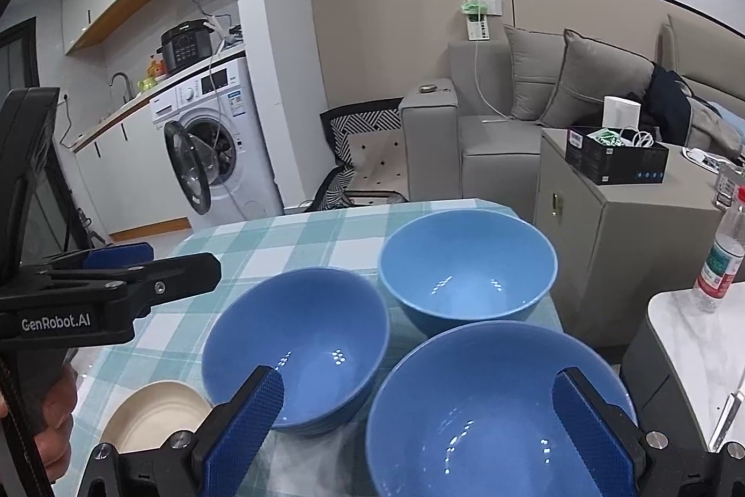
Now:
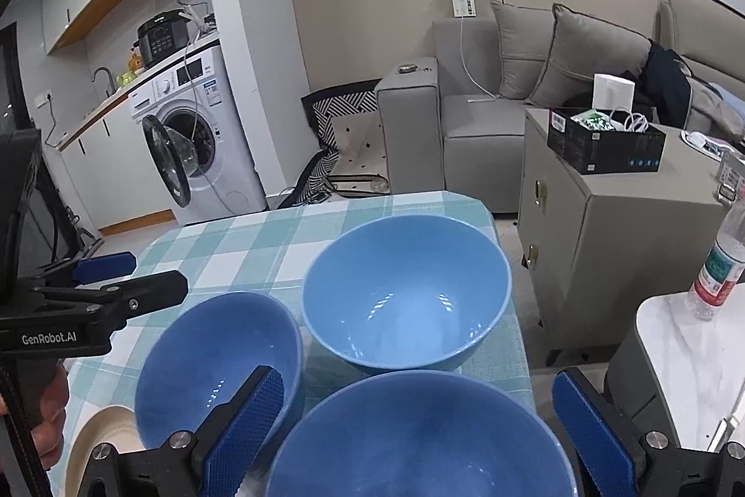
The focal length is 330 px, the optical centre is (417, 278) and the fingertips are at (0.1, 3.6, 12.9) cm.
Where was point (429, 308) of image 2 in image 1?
[480, 290]
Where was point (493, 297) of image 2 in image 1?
[541, 273]
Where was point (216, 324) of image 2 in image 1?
[279, 302]
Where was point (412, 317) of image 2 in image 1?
[465, 297]
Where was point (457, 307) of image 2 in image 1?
[505, 288]
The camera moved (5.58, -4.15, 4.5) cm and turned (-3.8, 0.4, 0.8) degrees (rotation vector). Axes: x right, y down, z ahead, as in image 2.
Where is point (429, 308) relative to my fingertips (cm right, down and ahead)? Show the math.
In image 1: (480, 290)
Lens distortion: small
With the camera's turn undone = (480, 290) rotated by (3.8, -0.4, -0.8) degrees = (478, 267)
Disparity in x = 478 − 429 = 49 px
Pixels from centre = 478 − 417 = 61 px
Depth = (focal length × move right − pixels from centre × move ahead) / disparity = (330 × 5.58 − 61 × 4.5) / 49 = (1841.4 − 274.5) / 49 = 1566.9 / 49 = 32.0 cm
Right of the camera = (x − centre x) × depth / focal length = (429 − 417) × 32.0 / 330 = 1.2 cm
Down from the camera = (y − centre y) × depth / focal length = (308 − 278) × 32.0 / 330 = 2.9 cm
From the fingertips = (right, down, depth) − fingertips = (1.2, 2.9, 32.0) − (0.1, 3.6, 12.9) = (1.1, -0.7, 19.1) cm
Would closing now pinch that exact spot? no
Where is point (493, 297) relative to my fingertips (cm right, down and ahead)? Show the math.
In image 1: (541, 273)
Lens distortion: small
With the camera's turn undone = (541, 273) rotated by (3.8, -0.4, -0.8) degrees = (539, 249)
Disparity in y = 249 − 297 = -48 px
Pixels from centre = 249 − 278 = -29 px
Depth = (focal length × move down − pixels from centre × move ahead) / disparity = (330 × (-4.15) − (-29) × 4.5) / (-48) = (-1369.5 − (-130.5)) / (-48) = -1239 / (-48) = 25.8 cm
Right of the camera = (x − centre x) × depth / focal length = (493 − 417) × 25.8 / 330 = 5.9 cm
Down from the camera = (y − centre y) × depth / focal length = (297 − 278) × 25.8 / 330 = 1.5 cm
From the fingertips = (right, down, depth) − fingertips = (5.9, 1.5, 25.8) − (0.1, 3.6, 12.9) = (5.8, -2.1, 12.9) cm
Would closing now pinch that exact spot? no
